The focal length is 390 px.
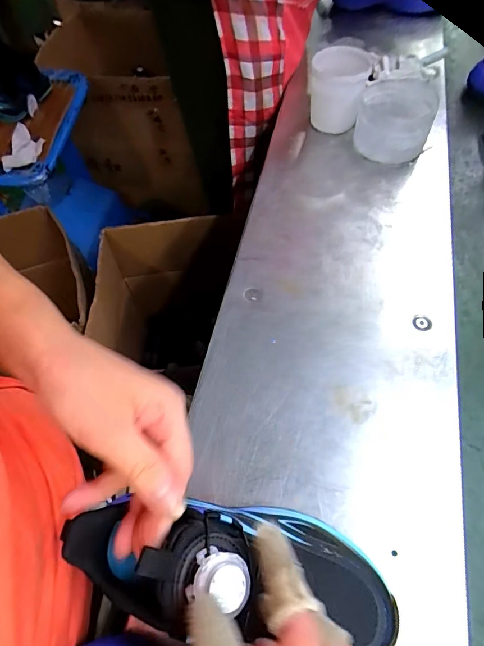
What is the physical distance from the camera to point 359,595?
0.250 metres

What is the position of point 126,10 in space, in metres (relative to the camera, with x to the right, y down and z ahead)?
(-0.359, -0.970, 1.216)

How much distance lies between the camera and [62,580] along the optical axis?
25.9 cm

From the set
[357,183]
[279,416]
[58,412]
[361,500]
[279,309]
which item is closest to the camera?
[58,412]

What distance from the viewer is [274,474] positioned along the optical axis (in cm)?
33.3

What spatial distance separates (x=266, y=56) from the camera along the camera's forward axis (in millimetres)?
559

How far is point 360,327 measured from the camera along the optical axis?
1.296ft

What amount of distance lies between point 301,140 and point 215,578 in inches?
20.70

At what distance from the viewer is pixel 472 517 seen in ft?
1.074

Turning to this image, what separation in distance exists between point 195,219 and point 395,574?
662 mm

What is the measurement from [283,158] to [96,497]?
0.461 m

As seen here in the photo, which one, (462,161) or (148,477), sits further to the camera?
(462,161)

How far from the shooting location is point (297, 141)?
54.1cm

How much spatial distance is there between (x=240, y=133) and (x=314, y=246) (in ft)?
1.018

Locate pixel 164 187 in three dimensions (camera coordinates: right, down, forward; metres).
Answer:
(-0.247, -0.431, 1.244)

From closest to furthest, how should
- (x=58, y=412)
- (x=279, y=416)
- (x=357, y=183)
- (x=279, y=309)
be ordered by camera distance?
1. (x=58, y=412)
2. (x=279, y=416)
3. (x=279, y=309)
4. (x=357, y=183)

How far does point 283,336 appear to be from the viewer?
0.395 metres

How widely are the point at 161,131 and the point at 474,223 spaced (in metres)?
0.886

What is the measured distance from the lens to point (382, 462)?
33.3cm

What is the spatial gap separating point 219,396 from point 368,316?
171 mm

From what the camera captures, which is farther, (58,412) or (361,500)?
(361,500)

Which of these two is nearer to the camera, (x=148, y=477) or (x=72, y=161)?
(x=148, y=477)

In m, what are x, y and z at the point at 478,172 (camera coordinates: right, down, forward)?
(0.324, -0.206, 0.536)
